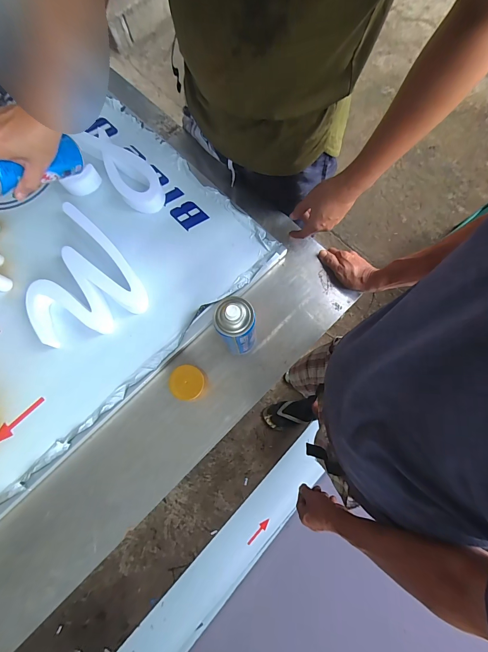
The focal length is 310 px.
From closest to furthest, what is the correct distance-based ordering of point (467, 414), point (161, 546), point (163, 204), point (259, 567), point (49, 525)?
1. point (467, 414)
2. point (49, 525)
3. point (163, 204)
4. point (259, 567)
5. point (161, 546)

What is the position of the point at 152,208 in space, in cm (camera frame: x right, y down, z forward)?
(-19.6, -25.0, 65.3)

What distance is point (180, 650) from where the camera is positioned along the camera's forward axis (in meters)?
1.078

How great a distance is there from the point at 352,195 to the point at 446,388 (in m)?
0.393

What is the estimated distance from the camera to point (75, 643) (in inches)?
44.81

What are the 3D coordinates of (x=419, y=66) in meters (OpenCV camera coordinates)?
(0.227, -0.335, 0.396)

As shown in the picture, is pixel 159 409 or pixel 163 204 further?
pixel 163 204

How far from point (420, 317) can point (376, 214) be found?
145.7cm

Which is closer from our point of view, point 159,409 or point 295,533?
point 159,409

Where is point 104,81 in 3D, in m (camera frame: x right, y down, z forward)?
(-0.323, -0.566, 0.709)

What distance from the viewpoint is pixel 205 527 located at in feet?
3.969

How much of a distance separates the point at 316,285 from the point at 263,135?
0.292 meters

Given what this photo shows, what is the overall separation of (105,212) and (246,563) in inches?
49.06

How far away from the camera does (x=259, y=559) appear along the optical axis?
110.8cm

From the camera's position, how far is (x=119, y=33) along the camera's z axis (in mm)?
1670

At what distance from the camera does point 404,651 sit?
742mm

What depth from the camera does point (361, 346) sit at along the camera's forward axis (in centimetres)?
36.8

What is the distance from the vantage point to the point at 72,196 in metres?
0.675

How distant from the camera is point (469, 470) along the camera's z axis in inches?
8.63

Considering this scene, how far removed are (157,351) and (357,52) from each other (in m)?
0.557

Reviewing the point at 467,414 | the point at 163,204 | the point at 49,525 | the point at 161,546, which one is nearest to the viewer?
the point at 467,414

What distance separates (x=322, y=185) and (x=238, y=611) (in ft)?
4.203
